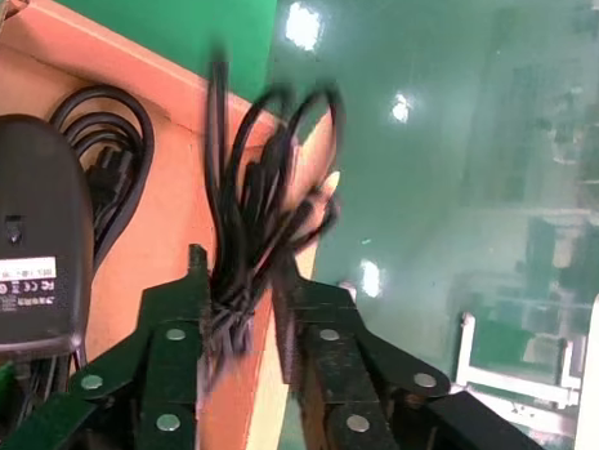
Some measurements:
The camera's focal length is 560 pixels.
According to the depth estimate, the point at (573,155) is 295 centimetres from the camera.
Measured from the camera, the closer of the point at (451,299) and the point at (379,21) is the point at (379,21).
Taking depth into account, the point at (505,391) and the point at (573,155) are 124 centimetres apart.
